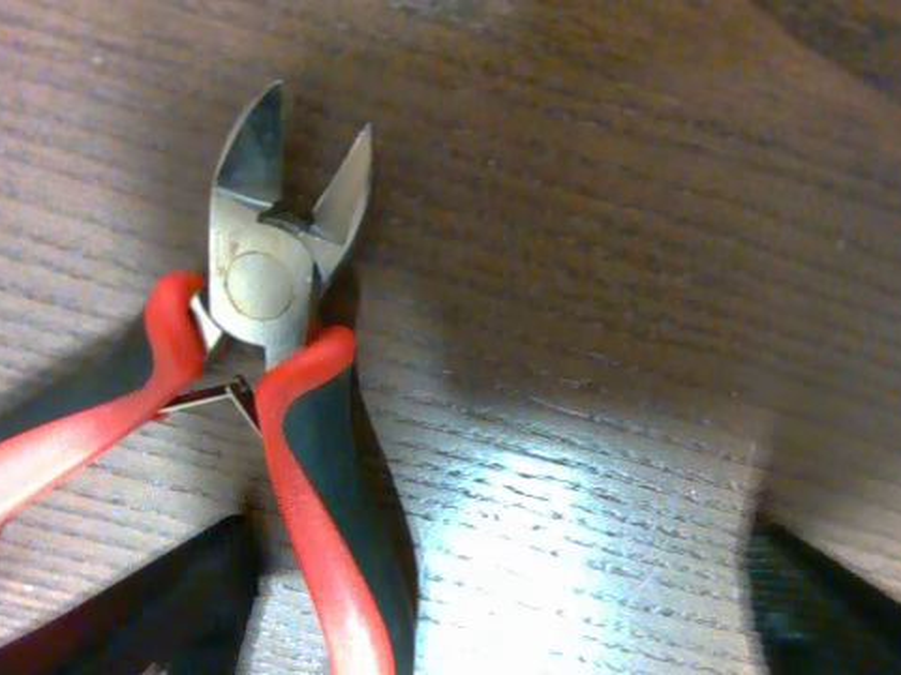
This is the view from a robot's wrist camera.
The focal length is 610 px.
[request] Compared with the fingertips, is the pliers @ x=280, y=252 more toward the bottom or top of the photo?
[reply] The pliers @ x=280, y=252 is closer to the top edge than the fingertips.
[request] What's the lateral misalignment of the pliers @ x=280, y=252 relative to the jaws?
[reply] Something like 2.5 cm to the left.
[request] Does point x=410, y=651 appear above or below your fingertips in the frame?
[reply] In the frame, point x=410, y=651 is below the fingertips.
